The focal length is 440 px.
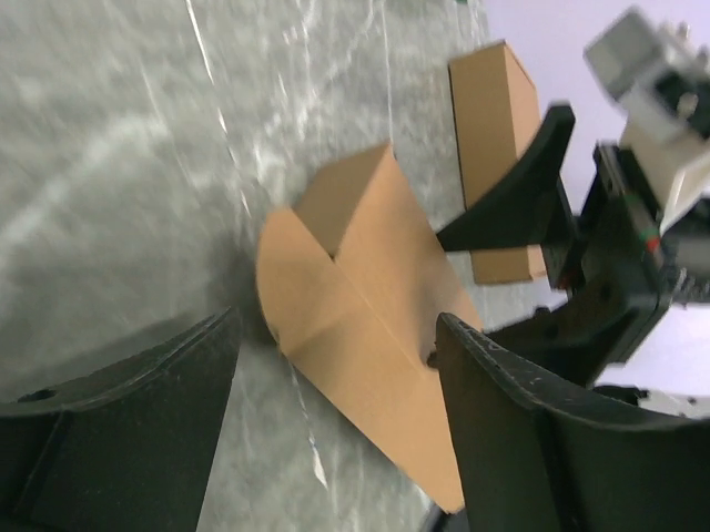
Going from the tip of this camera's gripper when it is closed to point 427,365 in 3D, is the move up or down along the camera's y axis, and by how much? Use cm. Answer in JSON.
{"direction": "down", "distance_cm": 3.8}

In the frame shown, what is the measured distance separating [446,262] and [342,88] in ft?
0.470

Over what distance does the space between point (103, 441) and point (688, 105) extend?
0.643ft

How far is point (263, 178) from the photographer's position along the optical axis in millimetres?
234

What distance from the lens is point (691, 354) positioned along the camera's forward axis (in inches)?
27.42

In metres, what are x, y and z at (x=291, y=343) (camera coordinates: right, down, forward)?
(-0.027, 0.032, 0.187)

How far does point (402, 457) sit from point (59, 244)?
20.0 cm

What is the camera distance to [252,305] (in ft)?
0.716

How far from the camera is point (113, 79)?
0.170 metres

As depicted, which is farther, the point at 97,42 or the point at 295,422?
the point at 295,422

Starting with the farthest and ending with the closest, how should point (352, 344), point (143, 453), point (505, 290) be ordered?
1. point (505, 290)
2. point (352, 344)
3. point (143, 453)

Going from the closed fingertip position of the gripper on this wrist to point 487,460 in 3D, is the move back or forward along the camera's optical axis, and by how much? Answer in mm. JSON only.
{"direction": "back", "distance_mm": 61}

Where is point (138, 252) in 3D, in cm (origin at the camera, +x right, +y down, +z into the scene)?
(-8.6, -0.7, 17.2)

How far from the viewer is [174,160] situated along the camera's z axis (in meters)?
0.190

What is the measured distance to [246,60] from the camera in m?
0.232

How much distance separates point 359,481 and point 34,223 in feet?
0.760

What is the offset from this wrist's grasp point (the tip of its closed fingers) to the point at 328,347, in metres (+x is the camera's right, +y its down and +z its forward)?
(-0.005, 0.018, 0.050)

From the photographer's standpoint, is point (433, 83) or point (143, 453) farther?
point (433, 83)

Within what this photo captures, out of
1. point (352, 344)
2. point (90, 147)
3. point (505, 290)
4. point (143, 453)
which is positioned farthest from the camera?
point (505, 290)

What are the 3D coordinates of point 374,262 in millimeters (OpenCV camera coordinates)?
(11, -3, 223)

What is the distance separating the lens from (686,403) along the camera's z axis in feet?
1.425

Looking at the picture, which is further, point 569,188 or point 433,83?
point 569,188

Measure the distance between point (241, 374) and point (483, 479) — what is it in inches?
5.61

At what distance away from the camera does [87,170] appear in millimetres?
159

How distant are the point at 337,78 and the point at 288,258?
0.584 feet

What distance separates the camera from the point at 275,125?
24.6 cm

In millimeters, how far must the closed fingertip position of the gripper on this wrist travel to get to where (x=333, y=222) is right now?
79
